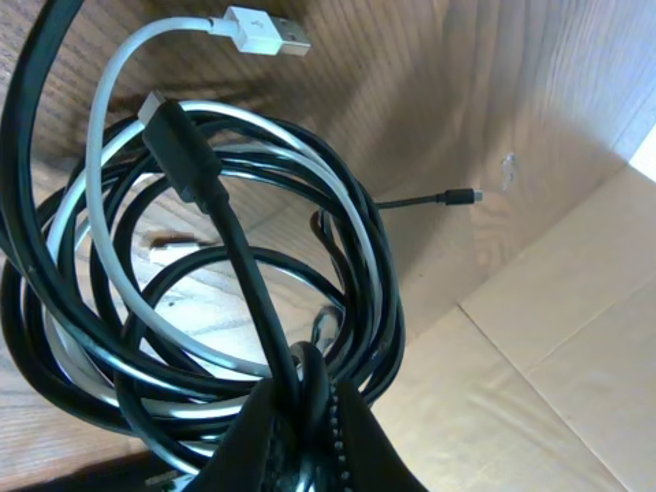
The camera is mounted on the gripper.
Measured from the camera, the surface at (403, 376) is 36 inches away.
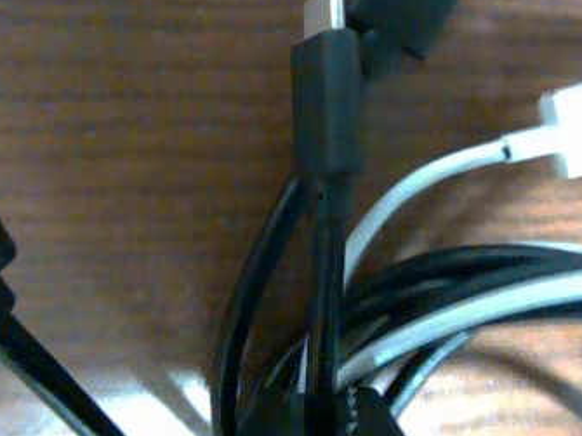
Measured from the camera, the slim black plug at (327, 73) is 3 inches away.
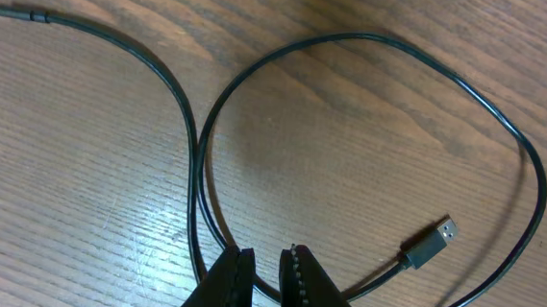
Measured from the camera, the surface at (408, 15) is 8 inches away.
